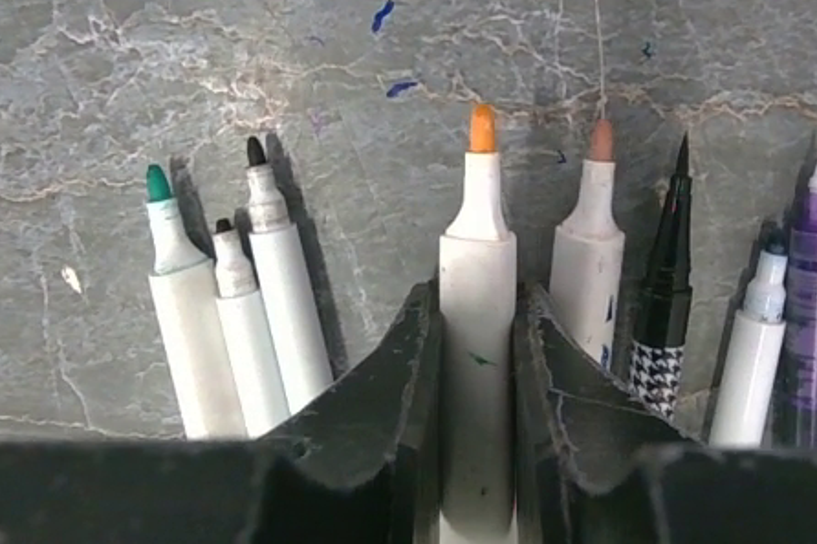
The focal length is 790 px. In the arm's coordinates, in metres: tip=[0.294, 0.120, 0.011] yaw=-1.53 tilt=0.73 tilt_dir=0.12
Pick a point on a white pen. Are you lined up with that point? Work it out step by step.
White pen: pixel (588, 239)
Spot straight below the gripper: (483, 292)
Gap right in the picture ≈ 0.020 m
Gap up in the picture ≈ 0.012 m
Picture right, in the arm's axes = (cos(yaw), sin(yaw)) = (cos(-1.53), sin(-1.53)) = (0.041, -0.999)
Picture up, in the arm's axes = (-sin(yaw), cos(yaw)) = (0.999, 0.041)
Move = gap right × picture right + gap up × picture up = 0.020 × (0.041, -0.999) + 0.012 × (0.999, 0.041) = (0.013, -0.019) m
Goal = tip + move = (0.294, 0.120) + (0.013, -0.019) = (0.307, 0.101) m
Distance to move = √(0.013² + (-0.019)²) = 0.023 m
Lined up (within 0.02 m)? 0.023 ≥ 0.02, so no
